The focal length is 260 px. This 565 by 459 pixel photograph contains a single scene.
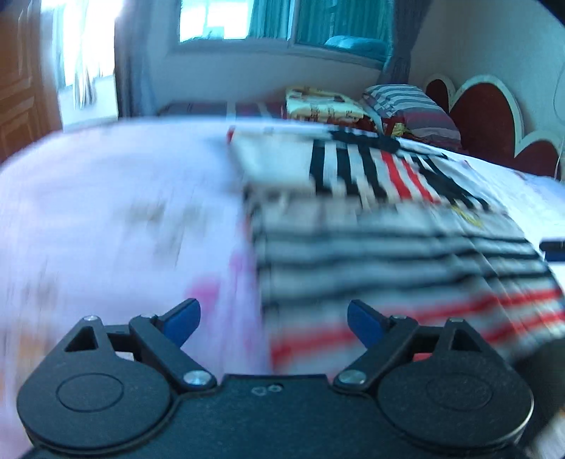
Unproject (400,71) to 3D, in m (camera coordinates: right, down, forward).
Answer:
(0.944, -1.288, 1.512)

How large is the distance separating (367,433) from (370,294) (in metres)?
0.149

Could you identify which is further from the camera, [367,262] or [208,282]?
[367,262]

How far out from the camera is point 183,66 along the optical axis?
55.02 inches

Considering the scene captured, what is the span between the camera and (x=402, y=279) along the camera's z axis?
198 millimetres

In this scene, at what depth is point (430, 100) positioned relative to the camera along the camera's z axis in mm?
1281

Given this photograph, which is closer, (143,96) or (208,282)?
(208,282)

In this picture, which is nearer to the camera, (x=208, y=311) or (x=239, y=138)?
(x=208, y=311)

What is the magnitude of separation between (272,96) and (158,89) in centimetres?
80.8

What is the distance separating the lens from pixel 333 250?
21.6cm

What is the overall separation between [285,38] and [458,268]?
74.63 inches

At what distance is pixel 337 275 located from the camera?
0.639 feet

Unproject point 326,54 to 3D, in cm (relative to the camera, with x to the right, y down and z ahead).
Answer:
(35.8, -131.8, 148.8)

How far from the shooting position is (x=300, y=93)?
4.749 feet

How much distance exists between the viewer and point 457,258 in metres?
0.225

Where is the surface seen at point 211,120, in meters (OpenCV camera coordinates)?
(-0.124, -0.231, 0.456)

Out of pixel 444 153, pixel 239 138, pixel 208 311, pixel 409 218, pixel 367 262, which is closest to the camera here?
pixel 208 311

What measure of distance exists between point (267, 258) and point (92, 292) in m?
0.138

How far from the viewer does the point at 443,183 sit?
35.5cm

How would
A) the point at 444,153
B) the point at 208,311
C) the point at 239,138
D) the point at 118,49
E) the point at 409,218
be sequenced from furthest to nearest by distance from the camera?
the point at 118,49, the point at 444,153, the point at 239,138, the point at 409,218, the point at 208,311

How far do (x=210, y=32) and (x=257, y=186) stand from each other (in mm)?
1886

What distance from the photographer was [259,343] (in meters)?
0.150

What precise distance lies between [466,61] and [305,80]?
1255 mm
